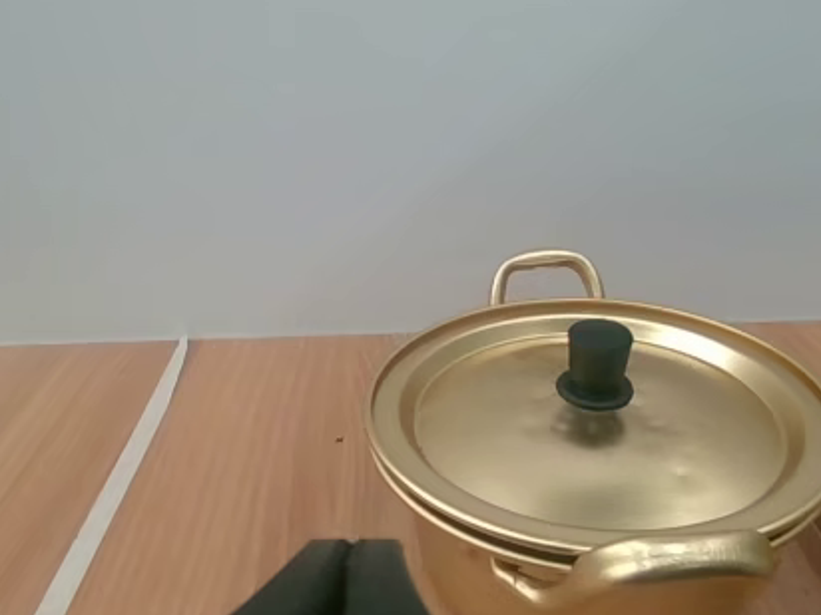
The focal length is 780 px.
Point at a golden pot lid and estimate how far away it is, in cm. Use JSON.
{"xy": [509, 420], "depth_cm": 28.1}
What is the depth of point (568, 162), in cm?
44.6
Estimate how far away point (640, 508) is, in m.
0.239
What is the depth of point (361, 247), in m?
0.472
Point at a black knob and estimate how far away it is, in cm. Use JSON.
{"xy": [592, 385], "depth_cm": 27.7}
